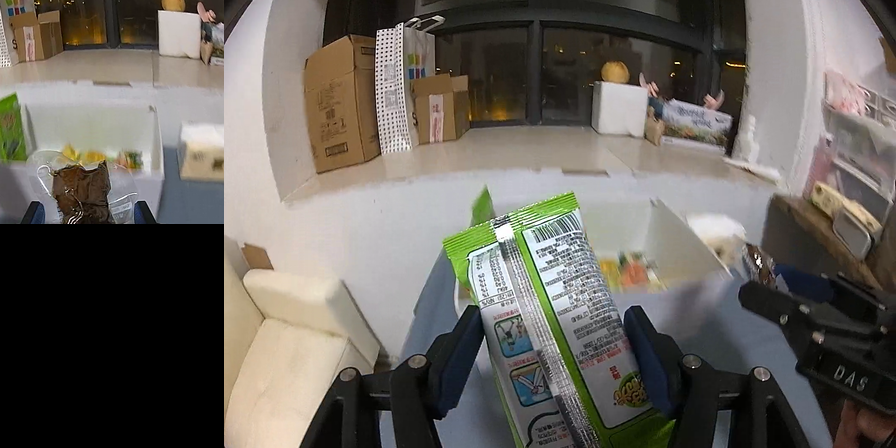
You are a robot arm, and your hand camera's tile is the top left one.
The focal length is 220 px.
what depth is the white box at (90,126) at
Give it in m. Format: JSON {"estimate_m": 0.426}
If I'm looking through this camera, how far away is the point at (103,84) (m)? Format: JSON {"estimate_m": 0.502}
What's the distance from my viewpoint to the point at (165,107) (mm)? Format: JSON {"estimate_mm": 491}
